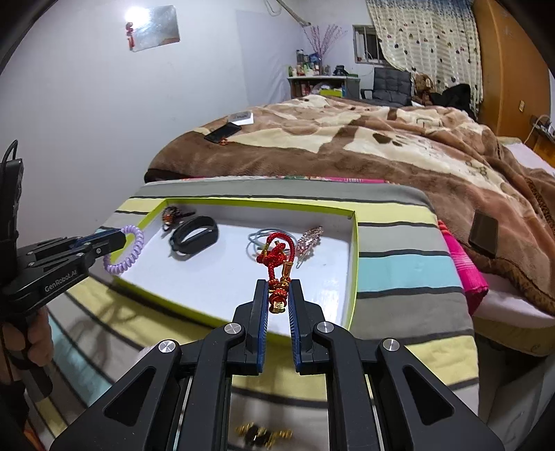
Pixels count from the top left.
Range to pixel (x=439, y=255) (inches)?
7.7 in
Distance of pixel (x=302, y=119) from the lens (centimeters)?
89.2 cm
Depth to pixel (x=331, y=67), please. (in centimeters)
197.4 cm
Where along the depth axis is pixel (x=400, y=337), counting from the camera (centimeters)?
14.1 cm
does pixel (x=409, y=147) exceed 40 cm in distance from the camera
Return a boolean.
true
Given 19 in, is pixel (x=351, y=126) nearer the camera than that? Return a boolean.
false
